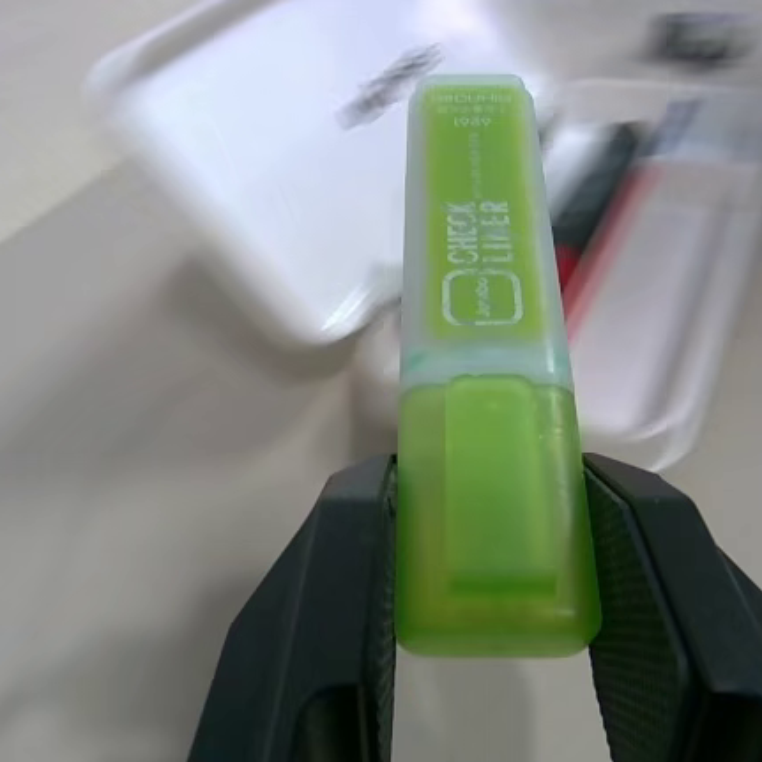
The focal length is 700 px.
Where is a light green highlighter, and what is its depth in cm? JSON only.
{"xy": [497, 579], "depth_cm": 8.0}
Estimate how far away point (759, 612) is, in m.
0.063
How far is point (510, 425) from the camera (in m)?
0.090
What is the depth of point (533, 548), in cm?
8.1
